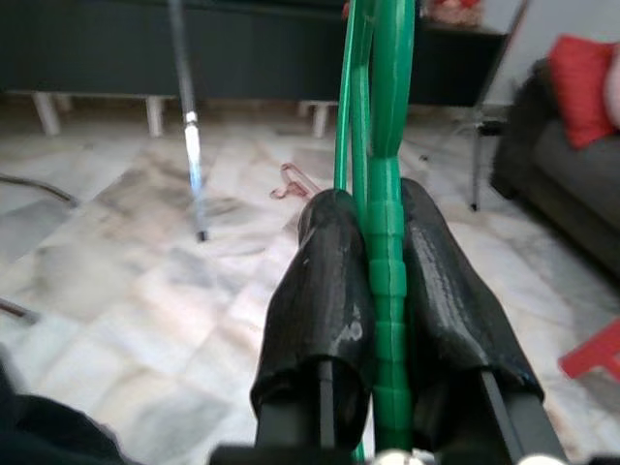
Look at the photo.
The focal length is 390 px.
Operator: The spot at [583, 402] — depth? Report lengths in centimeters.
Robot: 93.8
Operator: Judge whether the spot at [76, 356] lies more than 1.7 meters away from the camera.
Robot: no
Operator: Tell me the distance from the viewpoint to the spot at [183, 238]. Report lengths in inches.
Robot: 46.5
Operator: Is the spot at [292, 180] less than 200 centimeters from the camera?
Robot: yes
